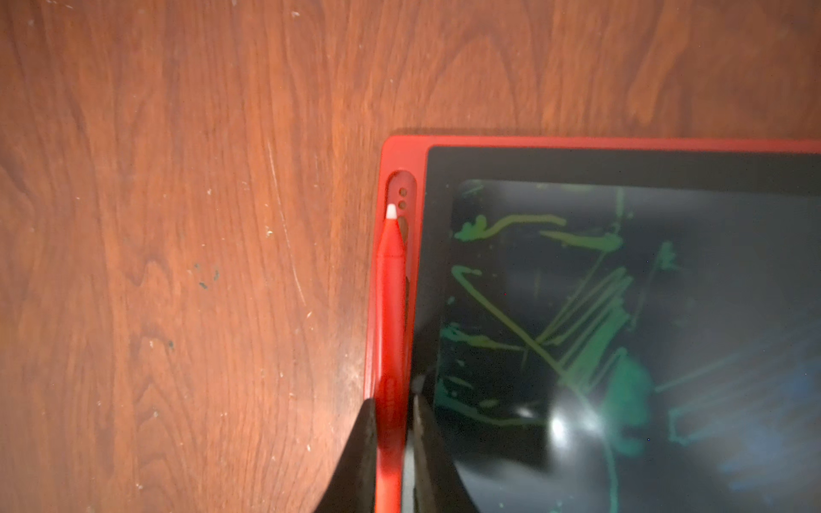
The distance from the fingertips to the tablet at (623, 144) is 10.0 centimetres.
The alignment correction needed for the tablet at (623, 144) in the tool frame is 6.1 centimetres to the right and 7.8 centimetres up.
